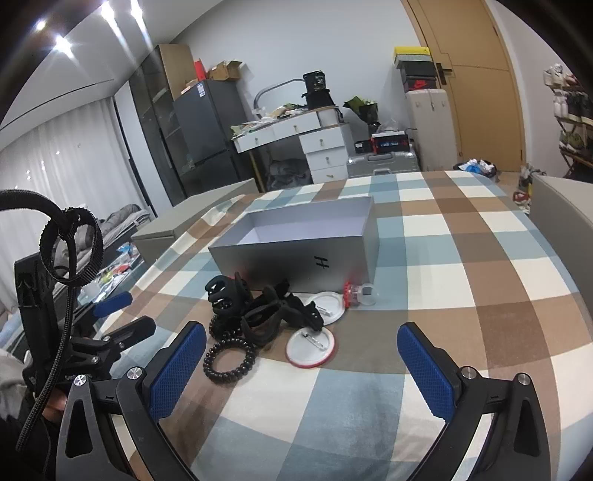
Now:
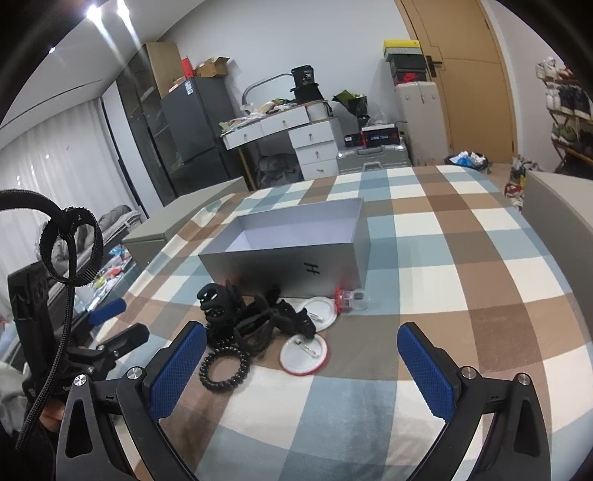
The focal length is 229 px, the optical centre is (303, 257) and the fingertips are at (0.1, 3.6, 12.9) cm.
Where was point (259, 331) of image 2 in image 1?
[266, 324]
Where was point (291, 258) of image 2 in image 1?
[301, 252]
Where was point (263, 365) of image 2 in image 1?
[269, 356]
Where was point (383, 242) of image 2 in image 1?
[392, 241]
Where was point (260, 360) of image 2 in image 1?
[266, 352]
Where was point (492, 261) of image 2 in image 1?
[499, 261]
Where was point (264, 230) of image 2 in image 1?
[274, 226]
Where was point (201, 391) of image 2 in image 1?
[204, 382]
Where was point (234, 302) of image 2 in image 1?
[243, 295]
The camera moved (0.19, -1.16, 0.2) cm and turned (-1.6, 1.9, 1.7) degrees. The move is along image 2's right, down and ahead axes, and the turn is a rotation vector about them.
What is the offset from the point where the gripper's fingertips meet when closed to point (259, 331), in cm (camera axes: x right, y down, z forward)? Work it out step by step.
Match in image 1: (266, 324)
Lens distortion: too large to triangulate
Depth by eye ≈ 19.3 cm
Right of the camera ≈ -3.9 cm
Down from the camera ≈ 6.6 cm
Offset = (right, down, depth) - fingertips = (-3.9, 6.6, 19.3) - (0.1, 3.6, 12.9) = (-4.0, 3.0, 6.4) cm
Between the fingers? no
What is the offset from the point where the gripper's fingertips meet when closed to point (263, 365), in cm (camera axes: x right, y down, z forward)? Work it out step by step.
Match in image 1: (269, 356)
Lens distortion: too large to triangulate
Depth by eye ≈ 17.6 cm
Right of the camera ≈ -3.3 cm
Down from the camera ≈ 9.1 cm
Offset = (right, down, depth) - fingertips = (-3.3, 9.1, 17.6) - (0.1, 3.6, 12.9) = (-3.4, 5.5, 4.7) cm
Between the fingers? no
